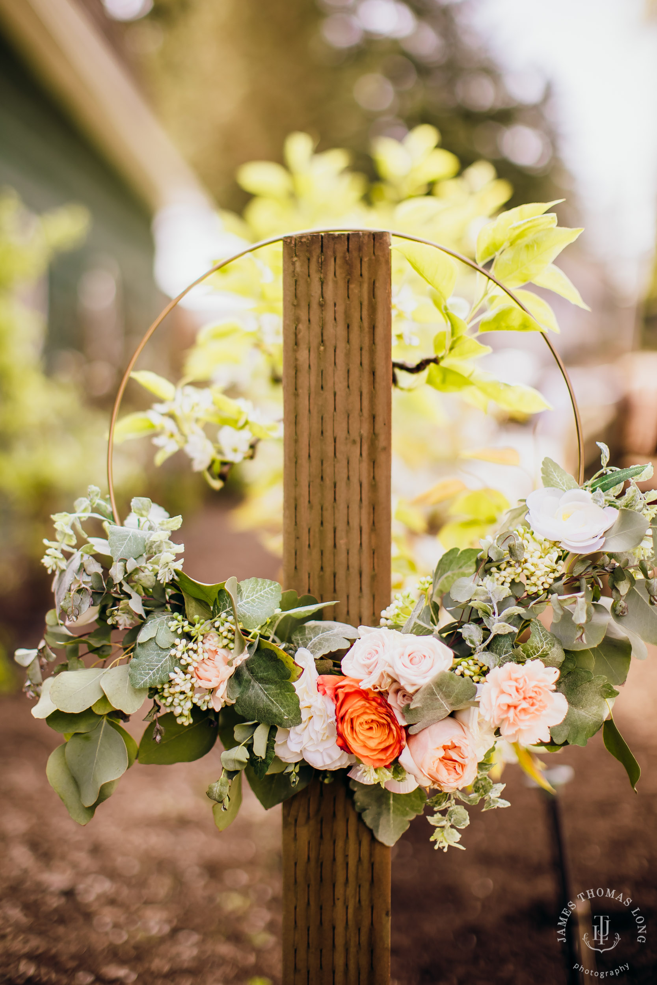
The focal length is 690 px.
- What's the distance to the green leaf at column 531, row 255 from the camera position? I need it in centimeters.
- From the viewpoint of this photo, the green leaf at column 531, row 255 is 61.3 cm away.
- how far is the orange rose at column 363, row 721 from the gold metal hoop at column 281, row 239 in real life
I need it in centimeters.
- Taking depth into account, the gold metal hoop at column 281, row 239 and the orange rose at column 363, row 721 are 42.4 cm apart.
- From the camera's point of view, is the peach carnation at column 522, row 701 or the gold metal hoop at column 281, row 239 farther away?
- Of the gold metal hoop at column 281, row 239 and the peach carnation at column 522, row 701, the camera is farther from the gold metal hoop.
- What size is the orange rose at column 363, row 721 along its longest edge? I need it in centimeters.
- In real life, the orange rose at column 363, row 721 is about 8.5 cm long.
